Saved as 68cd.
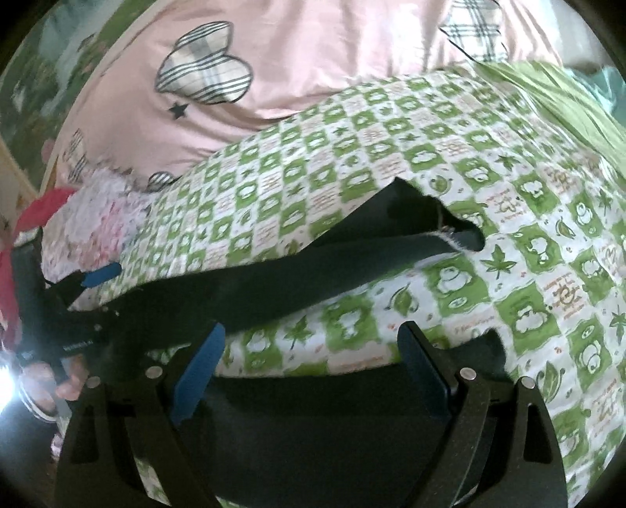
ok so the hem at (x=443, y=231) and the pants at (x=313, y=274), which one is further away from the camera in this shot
the pants
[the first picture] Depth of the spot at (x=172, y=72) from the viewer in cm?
29.0 cm
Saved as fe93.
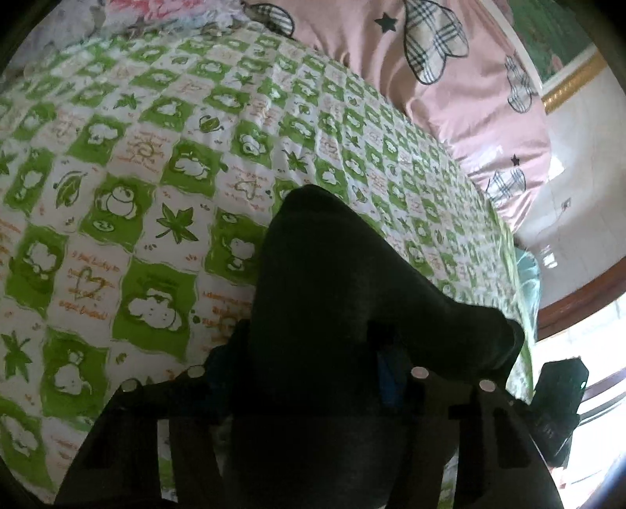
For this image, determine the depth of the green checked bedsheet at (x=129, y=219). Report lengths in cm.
10.5 cm
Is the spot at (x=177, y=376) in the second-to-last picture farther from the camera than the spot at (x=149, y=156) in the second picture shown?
nope
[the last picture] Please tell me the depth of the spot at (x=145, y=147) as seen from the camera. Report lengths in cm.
12.1 cm
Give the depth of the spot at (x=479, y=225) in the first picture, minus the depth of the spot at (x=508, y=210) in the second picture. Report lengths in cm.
-48.1 cm
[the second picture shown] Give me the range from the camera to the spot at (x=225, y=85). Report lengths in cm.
18.2 cm
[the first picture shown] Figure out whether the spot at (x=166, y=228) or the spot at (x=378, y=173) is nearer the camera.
the spot at (x=378, y=173)
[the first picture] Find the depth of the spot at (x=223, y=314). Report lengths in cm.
20.0 cm
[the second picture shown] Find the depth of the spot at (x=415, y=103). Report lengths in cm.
37.9 cm
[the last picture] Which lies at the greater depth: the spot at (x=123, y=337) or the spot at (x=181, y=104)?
the spot at (x=181, y=104)
